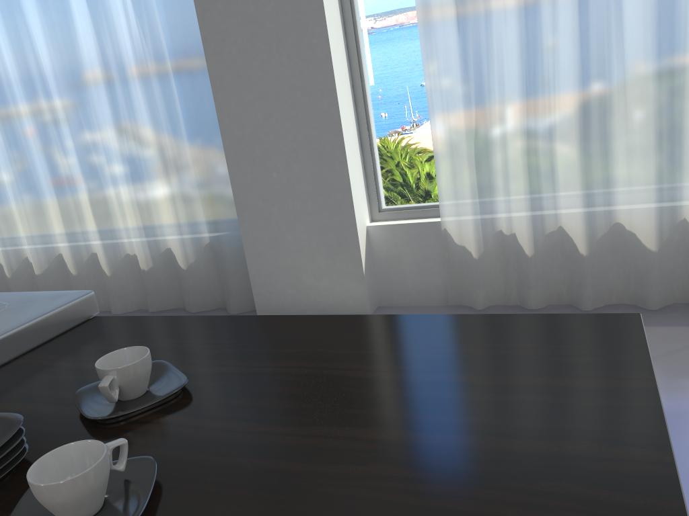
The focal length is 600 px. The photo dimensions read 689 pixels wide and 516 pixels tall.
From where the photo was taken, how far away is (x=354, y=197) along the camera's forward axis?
129 inches

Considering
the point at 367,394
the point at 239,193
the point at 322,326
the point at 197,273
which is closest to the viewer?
the point at 367,394

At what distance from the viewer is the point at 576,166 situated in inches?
112

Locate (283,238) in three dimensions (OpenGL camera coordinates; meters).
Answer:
(-0.36, 0.11, -3.50)

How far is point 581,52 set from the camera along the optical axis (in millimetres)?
2699

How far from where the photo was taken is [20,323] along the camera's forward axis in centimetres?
117

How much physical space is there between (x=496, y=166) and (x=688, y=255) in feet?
3.29

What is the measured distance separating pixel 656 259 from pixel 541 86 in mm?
990

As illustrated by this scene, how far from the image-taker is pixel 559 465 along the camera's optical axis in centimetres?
60

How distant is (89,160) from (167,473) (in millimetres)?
3642

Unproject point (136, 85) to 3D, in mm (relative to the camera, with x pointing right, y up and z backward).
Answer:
(-1275, 1057, -3654)

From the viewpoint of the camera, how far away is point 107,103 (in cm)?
370

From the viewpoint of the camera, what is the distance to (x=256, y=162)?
11.2 ft

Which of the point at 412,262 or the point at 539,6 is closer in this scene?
the point at 539,6

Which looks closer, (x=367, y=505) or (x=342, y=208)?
(x=367, y=505)

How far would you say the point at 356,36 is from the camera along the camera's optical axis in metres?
3.26

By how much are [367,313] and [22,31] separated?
112 inches

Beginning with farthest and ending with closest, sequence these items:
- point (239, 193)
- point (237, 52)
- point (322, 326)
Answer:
point (239, 193) > point (237, 52) > point (322, 326)

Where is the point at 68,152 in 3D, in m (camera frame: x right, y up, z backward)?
(-1.85, 0.71, -4.02)

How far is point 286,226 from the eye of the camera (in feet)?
11.4

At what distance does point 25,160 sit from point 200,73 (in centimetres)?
160

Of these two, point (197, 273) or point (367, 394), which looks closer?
point (367, 394)

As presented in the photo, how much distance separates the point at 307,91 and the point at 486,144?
980 millimetres
